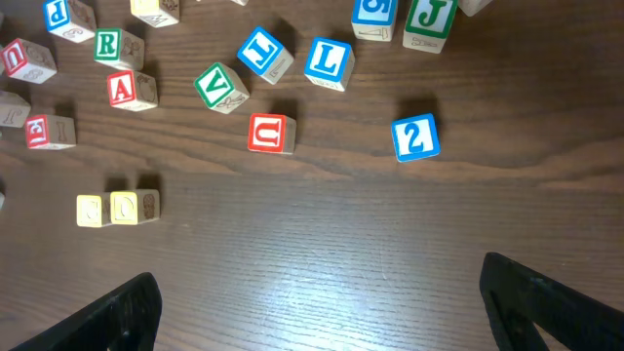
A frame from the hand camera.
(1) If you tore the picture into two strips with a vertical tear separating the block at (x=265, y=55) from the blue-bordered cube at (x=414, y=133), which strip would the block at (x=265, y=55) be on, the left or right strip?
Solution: left
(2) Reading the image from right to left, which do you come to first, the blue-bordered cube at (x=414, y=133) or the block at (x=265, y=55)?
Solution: the blue-bordered cube
